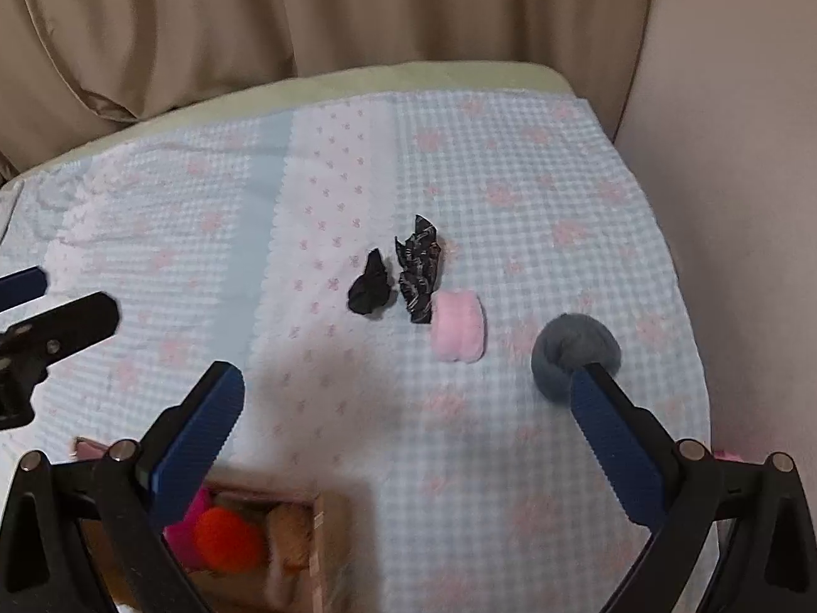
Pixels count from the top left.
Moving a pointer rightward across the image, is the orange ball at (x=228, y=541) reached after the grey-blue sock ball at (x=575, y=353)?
no
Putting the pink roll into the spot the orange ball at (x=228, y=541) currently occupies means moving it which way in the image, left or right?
left
